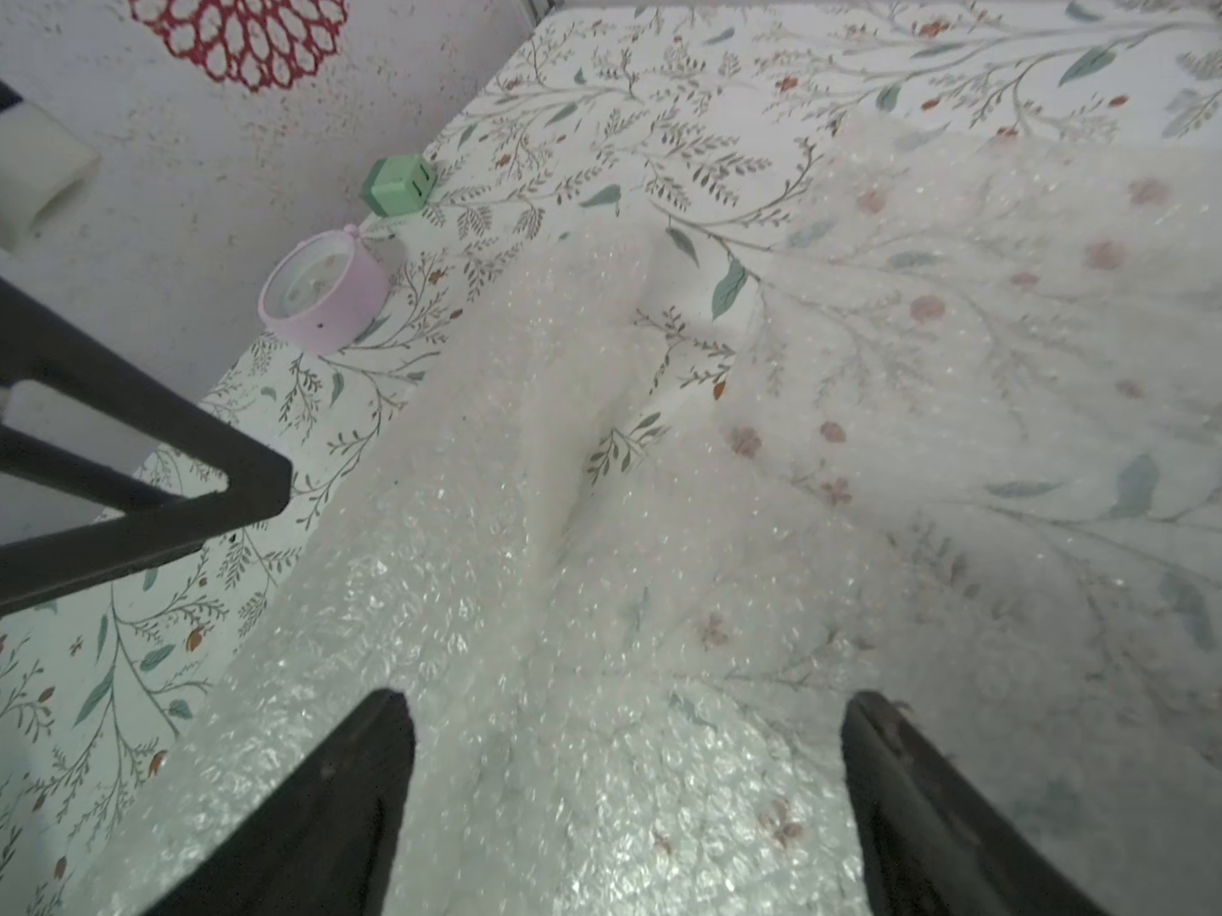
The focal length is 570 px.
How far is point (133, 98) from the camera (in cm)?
40.7
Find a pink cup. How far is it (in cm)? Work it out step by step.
Position in the image: (324, 292)
Edges: (281, 337), (367, 251)
Apparent span = √((367 − 281)² + (337 − 251)²) = 122 px
True span ≈ 8.1 cm
Distance = focal length × true span ÷ apparent span = 570 × 8.1 ÷ 122 = 37.8 cm
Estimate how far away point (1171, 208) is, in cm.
25.3
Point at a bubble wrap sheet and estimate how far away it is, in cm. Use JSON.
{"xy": [1048, 489], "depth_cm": 21.5}
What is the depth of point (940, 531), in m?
0.22
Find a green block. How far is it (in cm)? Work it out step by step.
Position in the image: (398, 186)
Edges: (361, 192), (435, 178)
Apparent span = √((435 − 361)² + (192 − 178)²) = 75 px
True span ≈ 5.9 cm
Distance = focal length × true span ÷ apparent span = 570 × 5.9 ÷ 75 = 44.8 cm
